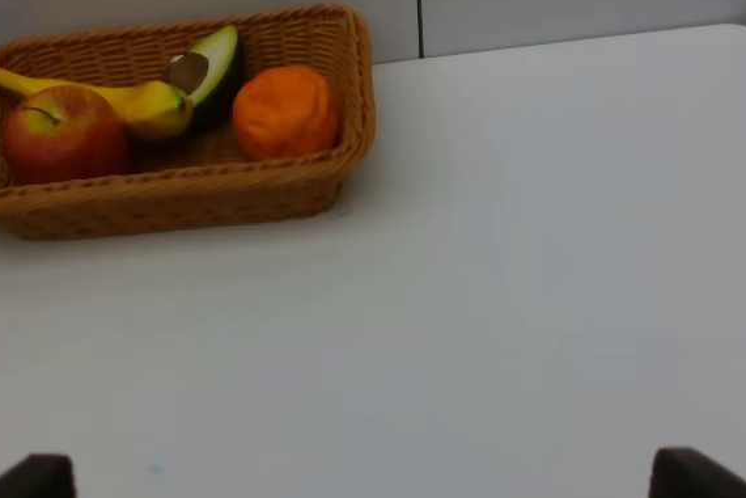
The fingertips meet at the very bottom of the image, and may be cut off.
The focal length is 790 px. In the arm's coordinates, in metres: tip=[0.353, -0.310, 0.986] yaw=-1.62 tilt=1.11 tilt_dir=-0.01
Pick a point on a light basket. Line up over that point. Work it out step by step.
Light basket: at (161, 201)
Where the gripper would land: below the picture
Offset right in the picture ≈ -0.138 m
Offset up in the picture ≈ 0.322 m
Picture right, in the arm's axes = (cos(yaw), sin(yaw)) = (cos(-1.62), sin(-1.62)) = (-0.049, -0.999)
Picture up, in the arm's axes = (-sin(yaw), cos(yaw)) = (0.999, -0.049)
Move = offset right × picture right + offset up × picture up = -0.138 × (-0.049, -0.999) + 0.322 × (0.999, -0.049) = (0.328, 0.122) m
New position = tip + move = (0.353, -0.310) + (0.328, 0.122) = (0.681, -0.188) m
Distance to move = √(0.328² + 0.122²) = 0.350 m
Lined up before moving (within 0.02 m)? 0.350 ≥ 0.02, so no
